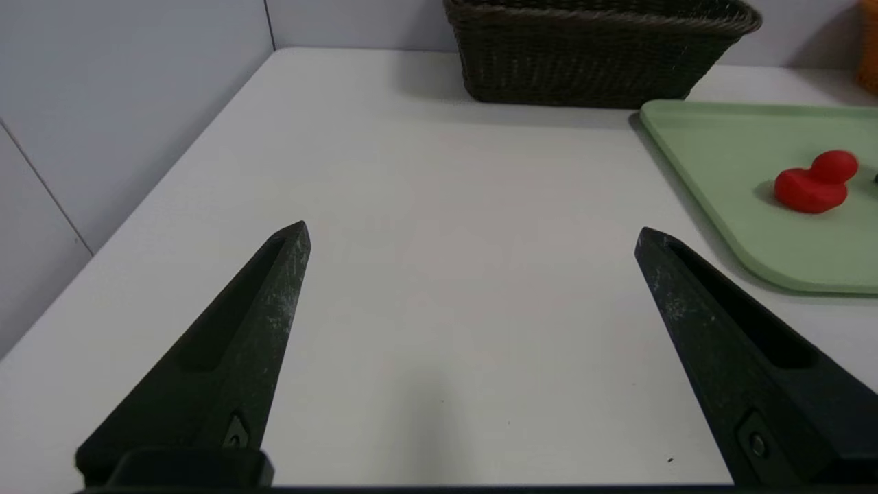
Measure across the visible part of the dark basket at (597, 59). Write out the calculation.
Actual span ≈ 24.8 cm
Edges: (459, 54), (722, 54)
Span in pixels = 722 - 459 = 263 px
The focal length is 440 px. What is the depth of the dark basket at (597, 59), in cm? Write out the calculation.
Depth = focal length × actual span / span in pixels = 440 × 24.8 / 263 = 41.5 cm
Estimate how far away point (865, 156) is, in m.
0.41
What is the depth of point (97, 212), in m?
0.32
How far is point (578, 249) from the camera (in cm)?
30.2
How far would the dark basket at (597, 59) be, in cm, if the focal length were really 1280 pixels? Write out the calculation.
Depth = focal length × actual span / span in pixels = 1280 × 24.8 / 263 = 120.7 cm
